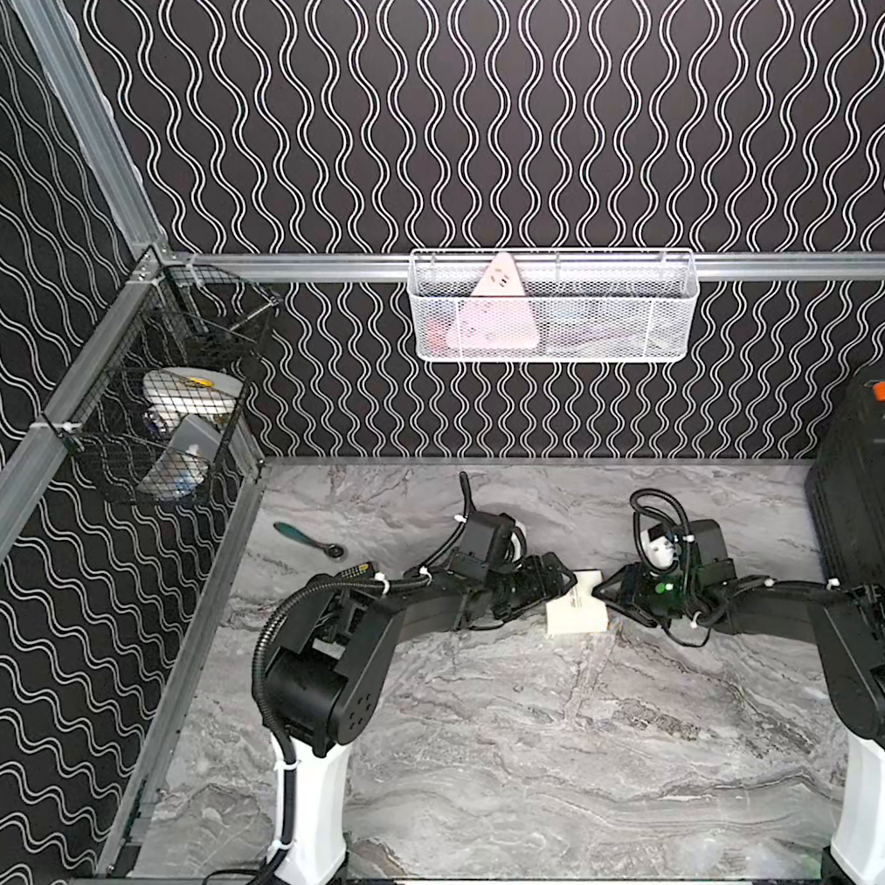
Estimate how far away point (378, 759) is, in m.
0.882
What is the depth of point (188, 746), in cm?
89.8
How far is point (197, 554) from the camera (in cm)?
108.3
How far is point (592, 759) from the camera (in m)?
0.883
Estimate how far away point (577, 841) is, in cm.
81.5
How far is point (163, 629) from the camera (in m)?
0.985
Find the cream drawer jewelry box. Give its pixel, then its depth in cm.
(580, 611), 99.4 cm
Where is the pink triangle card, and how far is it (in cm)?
(501, 316), 87.8 cm
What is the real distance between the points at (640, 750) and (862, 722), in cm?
38.8
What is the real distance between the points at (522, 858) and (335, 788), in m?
0.307
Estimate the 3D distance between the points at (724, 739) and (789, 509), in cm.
46.2
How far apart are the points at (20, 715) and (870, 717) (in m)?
0.845
